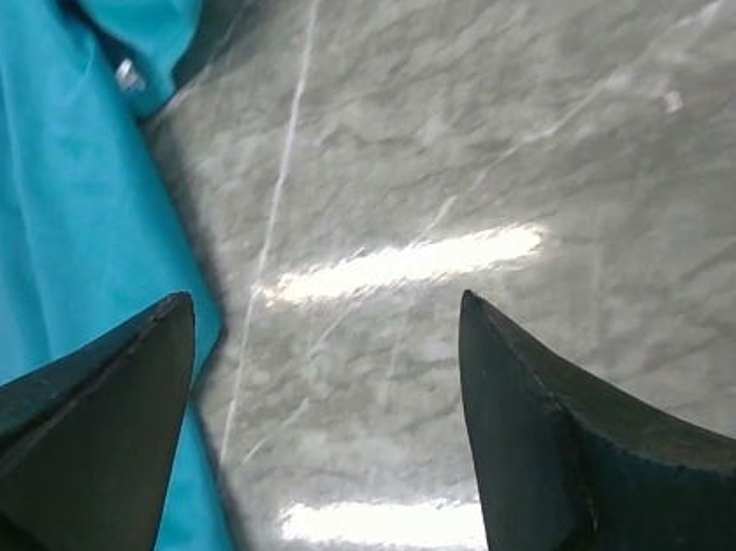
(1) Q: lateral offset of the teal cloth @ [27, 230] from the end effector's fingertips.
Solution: left 0.165 m
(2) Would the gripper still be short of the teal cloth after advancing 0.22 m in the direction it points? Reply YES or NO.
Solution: NO
